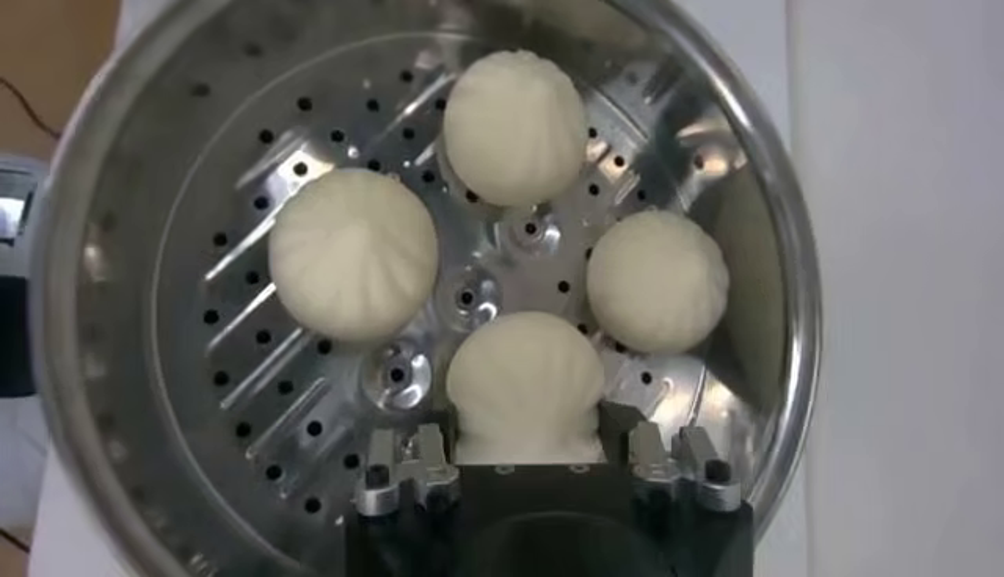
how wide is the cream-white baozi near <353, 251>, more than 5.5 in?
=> No.
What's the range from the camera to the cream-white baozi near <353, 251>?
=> ~20.7 cm.
